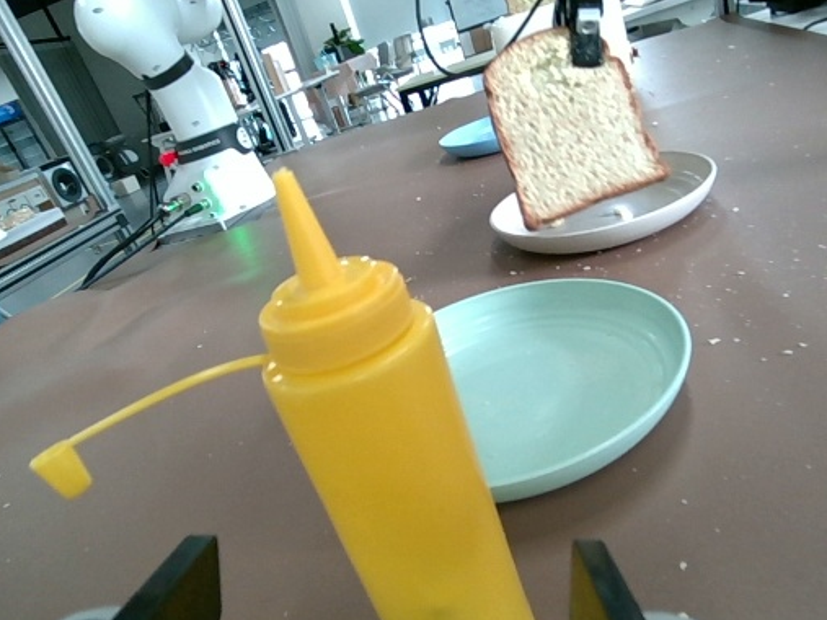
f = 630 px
<question>Please estimate how far the mint-green plate near [566, 367] lies ahead of the gripper tips along its pointing axis. (in inches)</question>
<answer>8.0 inches</answer>
<question>Lateral shift needed to align the end effector with the yellow mustard bottle near [358, 372] in inches?</question>
<answer>left: 0.4 inches</answer>
<question>How much farther forward along the approach axis is the slice near [578, 147] than the fingertips in inches?</question>
<answer>14.4 inches</answer>
<question>left/right distance from the fingertips to the slice near [578, 147]
(in inches)</question>
<answer>right: 4.9 inches</answer>
<question>Across and up/down, how far is the mint-green plate near [566, 367] from where the TCP is pointing in inches?</question>
<answer>right: 3.3 inches / up: 0.5 inches</answer>
